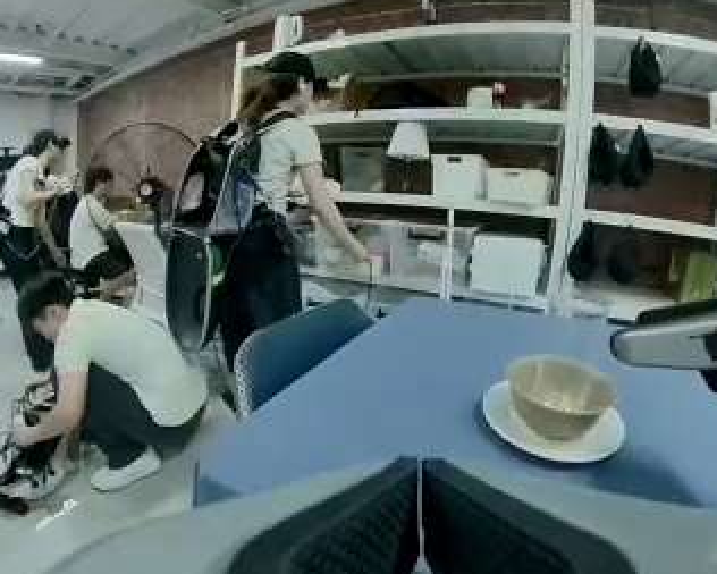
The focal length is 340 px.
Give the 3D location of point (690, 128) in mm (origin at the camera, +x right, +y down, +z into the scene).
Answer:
(1370, -699, 961)

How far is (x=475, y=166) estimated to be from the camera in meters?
1.528

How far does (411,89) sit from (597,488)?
1.721 meters

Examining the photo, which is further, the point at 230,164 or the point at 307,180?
the point at 307,180

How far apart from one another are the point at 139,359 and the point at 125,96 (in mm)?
4170

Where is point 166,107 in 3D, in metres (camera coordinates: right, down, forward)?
(-2.078, -1.877, 3.267)

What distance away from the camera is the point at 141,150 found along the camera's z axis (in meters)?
3.570

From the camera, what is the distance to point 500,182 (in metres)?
1.364

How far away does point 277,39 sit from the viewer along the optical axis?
181.0 cm

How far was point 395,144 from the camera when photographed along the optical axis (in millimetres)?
1614

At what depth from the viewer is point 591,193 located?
1748 mm

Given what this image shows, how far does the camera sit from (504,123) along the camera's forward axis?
143.2 cm

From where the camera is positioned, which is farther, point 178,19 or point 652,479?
point 178,19

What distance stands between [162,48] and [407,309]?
4.120 meters

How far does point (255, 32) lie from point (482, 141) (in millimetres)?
2264

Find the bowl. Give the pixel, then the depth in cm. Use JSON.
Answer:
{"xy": [559, 393], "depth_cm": 31.1}

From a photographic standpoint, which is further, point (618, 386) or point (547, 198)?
point (547, 198)

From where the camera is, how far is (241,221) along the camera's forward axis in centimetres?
116.1
